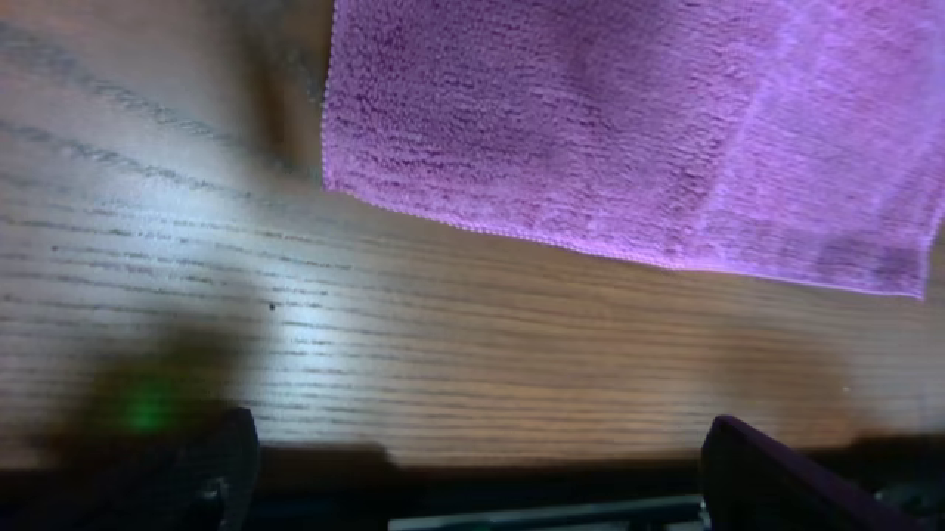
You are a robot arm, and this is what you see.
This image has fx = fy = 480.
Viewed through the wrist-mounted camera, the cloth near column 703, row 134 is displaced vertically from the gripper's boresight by 3.8 cm up.
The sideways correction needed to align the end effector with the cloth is 8.5 cm to the right.
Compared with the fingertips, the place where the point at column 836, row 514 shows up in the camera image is lower.
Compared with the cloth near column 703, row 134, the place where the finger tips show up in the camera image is lower.
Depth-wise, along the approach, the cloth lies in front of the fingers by 11.0 cm.
